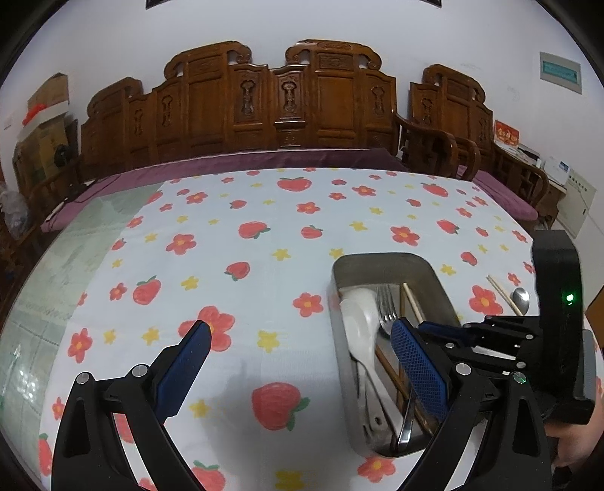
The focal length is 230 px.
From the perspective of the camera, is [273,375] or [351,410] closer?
[351,410]

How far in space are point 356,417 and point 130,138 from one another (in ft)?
5.356

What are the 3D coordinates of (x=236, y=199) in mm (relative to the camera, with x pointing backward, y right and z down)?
(-467, -137, -121)

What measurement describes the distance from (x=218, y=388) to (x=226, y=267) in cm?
17.1

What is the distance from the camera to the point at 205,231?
15.10 inches

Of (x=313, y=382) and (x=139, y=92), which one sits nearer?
(x=313, y=382)

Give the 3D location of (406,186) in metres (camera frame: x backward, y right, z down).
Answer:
(-0.538, 0.272, -0.181)

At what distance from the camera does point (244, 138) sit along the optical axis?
1.090 meters

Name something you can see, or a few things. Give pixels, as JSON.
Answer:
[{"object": "small green sign", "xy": [559, 74]}, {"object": "red box", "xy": [506, 133]}]

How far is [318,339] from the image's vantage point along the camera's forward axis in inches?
9.35

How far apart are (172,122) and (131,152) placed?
345mm

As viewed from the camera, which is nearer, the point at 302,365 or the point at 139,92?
the point at 302,365

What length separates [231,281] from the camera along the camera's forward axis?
299mm

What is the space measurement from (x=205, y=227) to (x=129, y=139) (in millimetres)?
1273

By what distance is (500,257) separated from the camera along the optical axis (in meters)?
0.337

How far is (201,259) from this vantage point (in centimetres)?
32.9

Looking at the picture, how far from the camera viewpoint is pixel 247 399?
185 millimetres

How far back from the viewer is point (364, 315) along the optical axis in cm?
22.6
